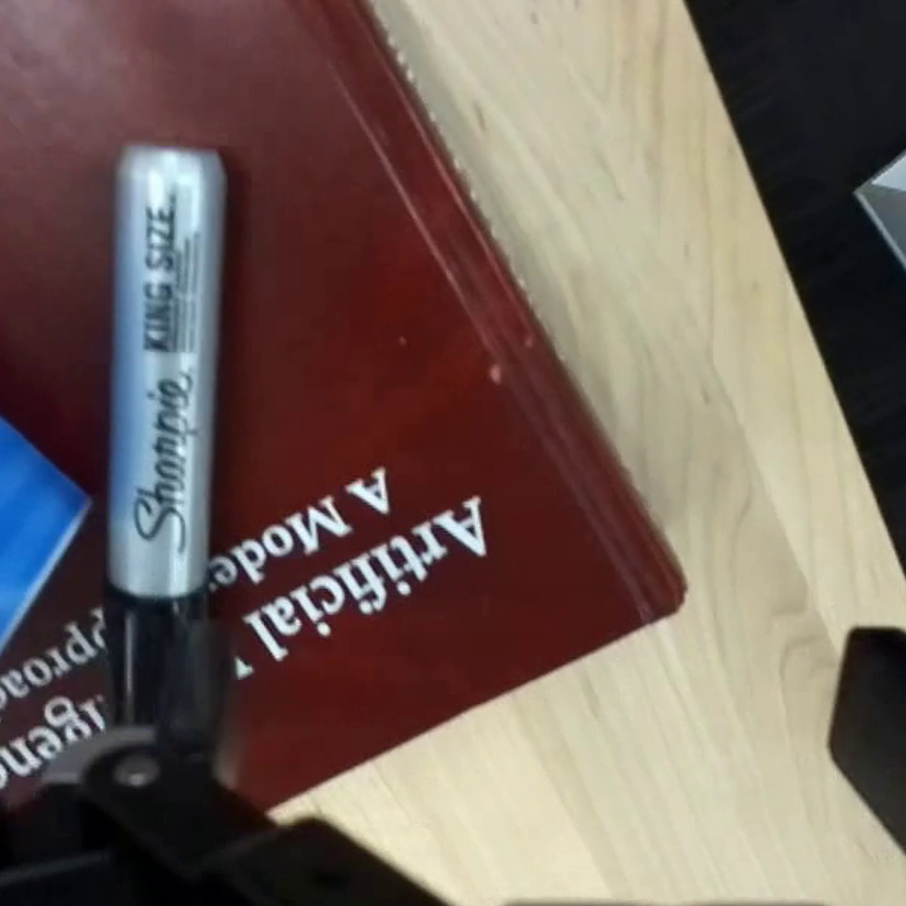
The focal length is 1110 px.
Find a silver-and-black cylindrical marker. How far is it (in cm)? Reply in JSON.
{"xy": [166, 176], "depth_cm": 20.3}
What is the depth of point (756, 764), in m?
0.315
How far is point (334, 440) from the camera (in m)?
0.240
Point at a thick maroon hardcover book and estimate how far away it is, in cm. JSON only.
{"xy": [442, 559], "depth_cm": 25.0}
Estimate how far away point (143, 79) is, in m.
0.213
